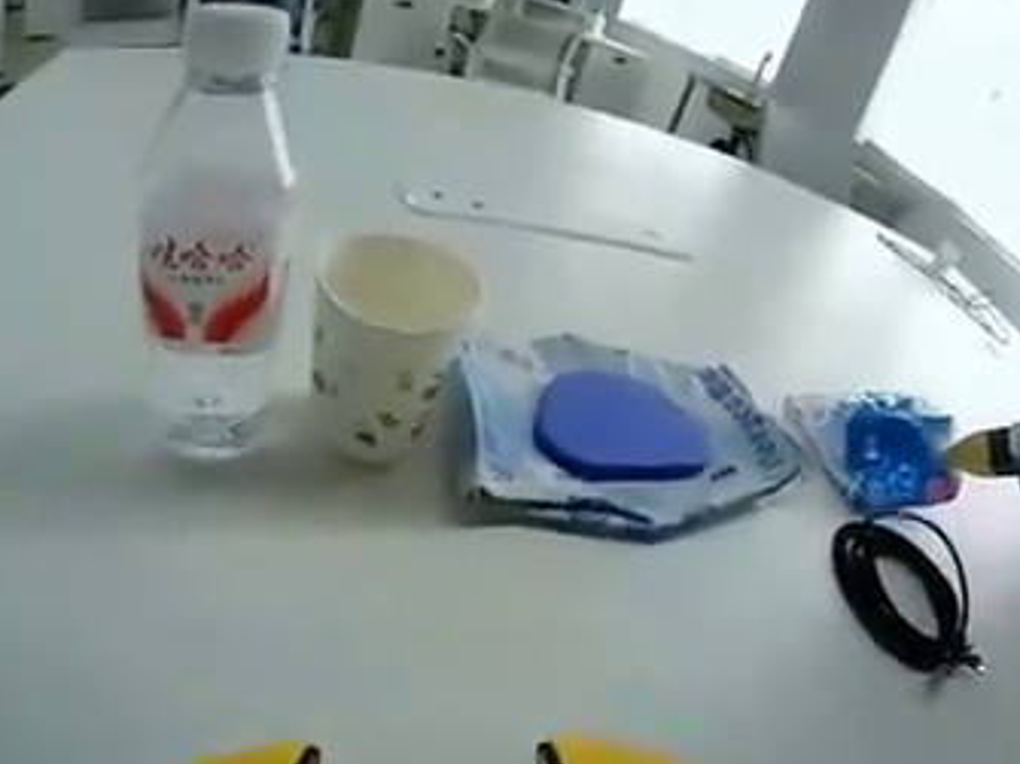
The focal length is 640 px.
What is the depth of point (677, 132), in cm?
298.3
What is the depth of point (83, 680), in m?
0.180
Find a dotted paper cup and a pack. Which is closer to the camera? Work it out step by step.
Dotted paper cup: pixel (391, 345), depth: about 22.3 cm
Pack: pixel (863, 442), depth: about 36.4 cm
Depths: 22.3 < 36.4
Closer: dotted paper cup
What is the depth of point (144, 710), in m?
0.180
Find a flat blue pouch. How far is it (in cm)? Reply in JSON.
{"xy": [610, 430], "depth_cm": 31.8}
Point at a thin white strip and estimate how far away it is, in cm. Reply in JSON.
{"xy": [540, 220], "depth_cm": 52.8}
